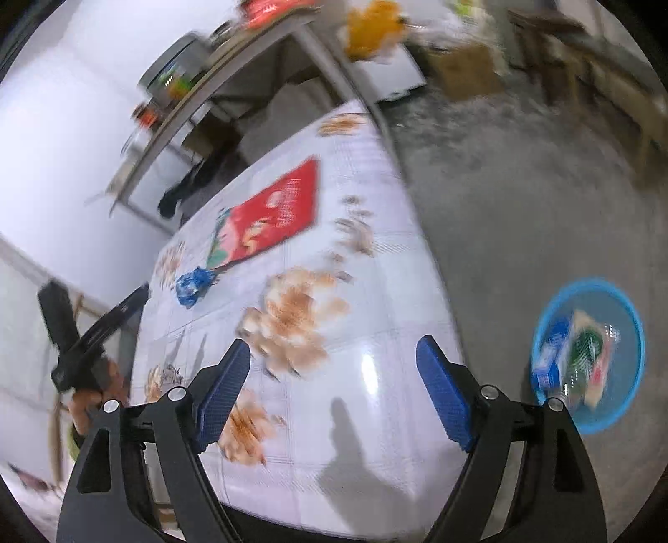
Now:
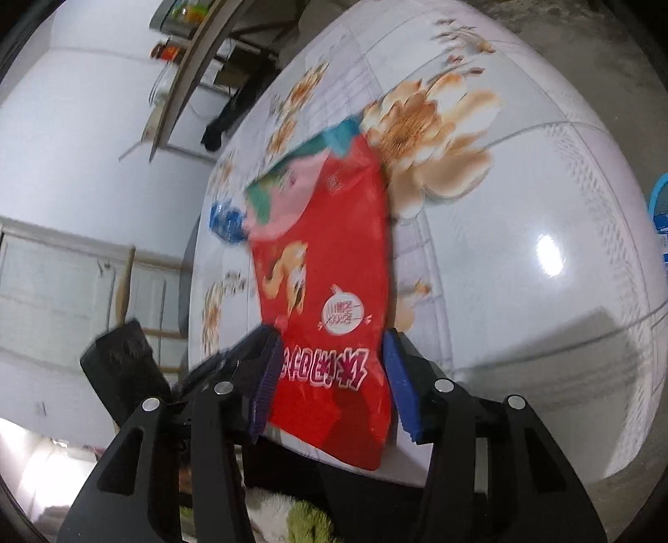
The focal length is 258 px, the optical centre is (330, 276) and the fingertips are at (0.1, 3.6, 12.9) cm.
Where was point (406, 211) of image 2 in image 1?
[279, 374]
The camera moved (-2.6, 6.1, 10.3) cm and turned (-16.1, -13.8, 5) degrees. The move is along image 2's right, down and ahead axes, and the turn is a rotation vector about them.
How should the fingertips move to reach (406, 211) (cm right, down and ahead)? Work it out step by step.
Same point in image 1: (279, 374)
Lens distortion: too large to triangulate
Depth by eye ≈ 13.2 cm
Right of the camera ≈ 4.1 cm
Down from the camera ≈ -3.5 cm
From the fingertips = (right, down, depth) − fingertips = (4.1, -3.5, 13.2) − (0.1, 3.6, 12.9) = (4.0, -7.1, 0.3) cm
Is that point where the fingertips would close? no
